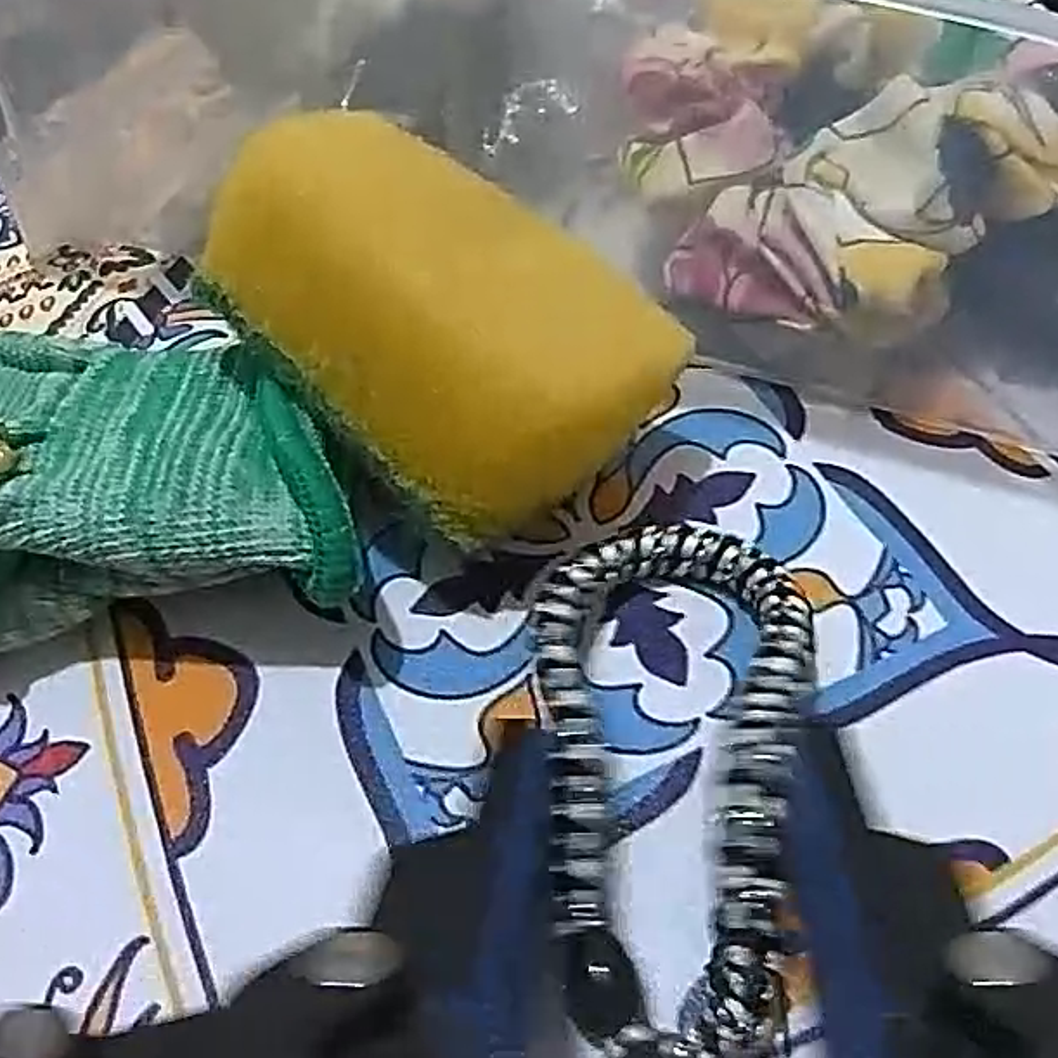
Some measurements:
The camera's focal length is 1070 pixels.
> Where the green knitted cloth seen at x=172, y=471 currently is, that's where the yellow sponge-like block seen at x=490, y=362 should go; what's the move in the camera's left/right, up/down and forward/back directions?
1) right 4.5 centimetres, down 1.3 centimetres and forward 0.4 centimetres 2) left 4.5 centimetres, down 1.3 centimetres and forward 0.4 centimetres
2)
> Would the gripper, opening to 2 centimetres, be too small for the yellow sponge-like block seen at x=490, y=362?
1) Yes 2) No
1)
